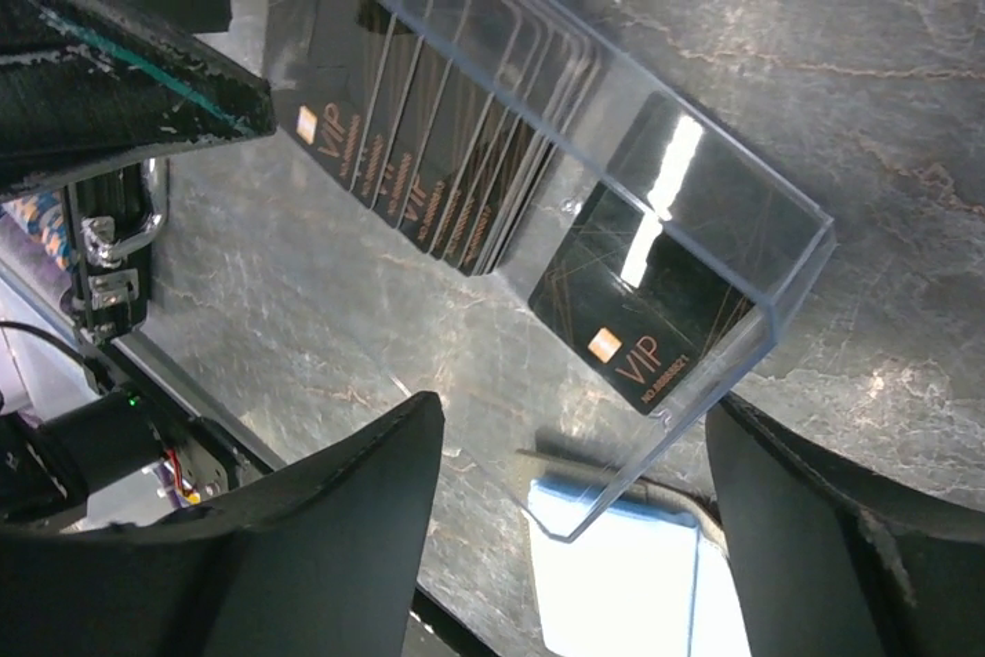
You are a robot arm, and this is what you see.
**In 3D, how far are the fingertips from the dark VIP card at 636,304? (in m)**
approx. 0.05 meters

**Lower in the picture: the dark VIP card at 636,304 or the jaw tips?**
the jaw tips

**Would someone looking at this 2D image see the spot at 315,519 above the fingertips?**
no

